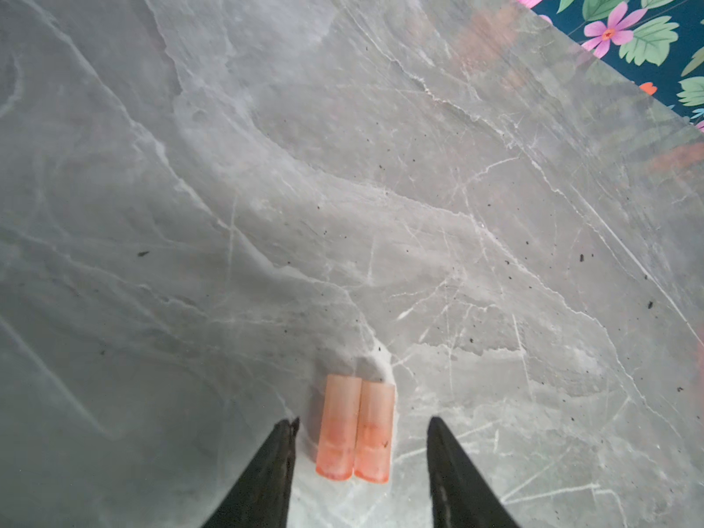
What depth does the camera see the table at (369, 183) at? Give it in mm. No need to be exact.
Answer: about 166mm
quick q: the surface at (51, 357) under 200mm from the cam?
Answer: yep
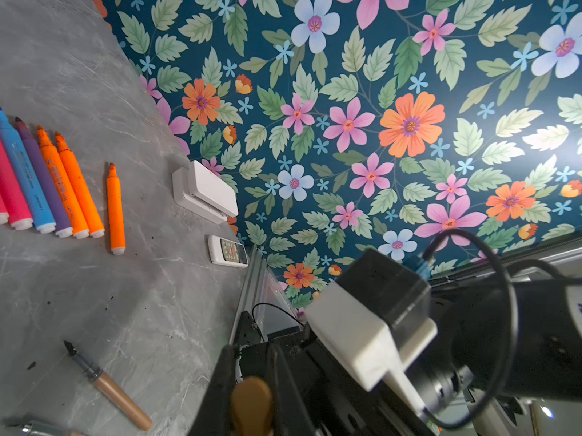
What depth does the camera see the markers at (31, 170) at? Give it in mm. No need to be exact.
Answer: about 199mm
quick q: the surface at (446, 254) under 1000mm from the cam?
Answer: yep
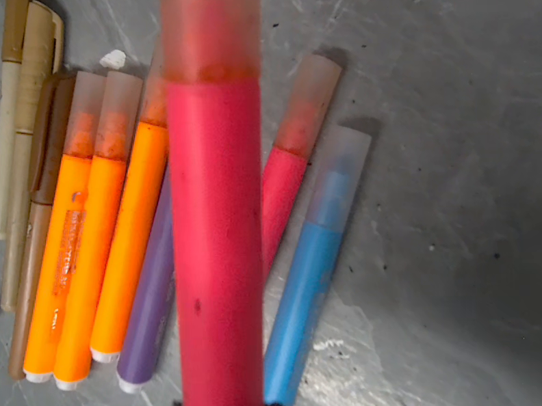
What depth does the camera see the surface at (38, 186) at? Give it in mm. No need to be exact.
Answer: about 196mm
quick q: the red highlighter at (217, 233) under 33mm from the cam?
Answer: nope
